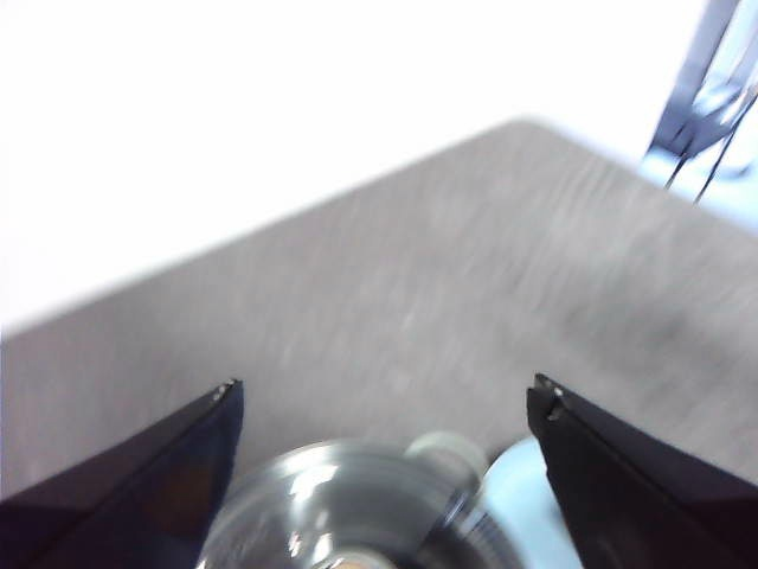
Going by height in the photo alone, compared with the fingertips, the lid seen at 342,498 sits lower.
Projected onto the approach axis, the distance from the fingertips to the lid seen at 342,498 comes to 8.0 in.
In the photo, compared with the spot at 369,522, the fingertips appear higher.
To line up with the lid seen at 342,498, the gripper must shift left.
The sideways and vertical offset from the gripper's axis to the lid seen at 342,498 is 1.3 in left and 8.4 in down.
